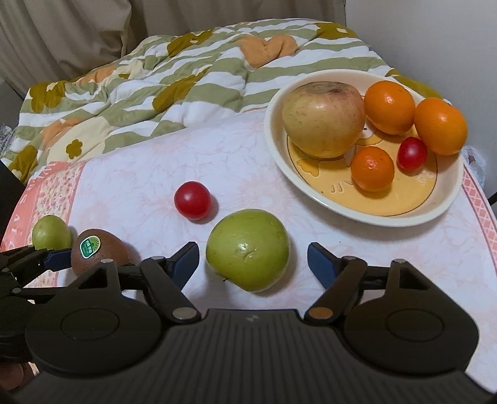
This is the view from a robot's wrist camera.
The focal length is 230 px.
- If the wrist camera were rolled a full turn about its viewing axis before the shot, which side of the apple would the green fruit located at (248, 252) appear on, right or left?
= left
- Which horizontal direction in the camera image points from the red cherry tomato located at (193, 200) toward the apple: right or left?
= right
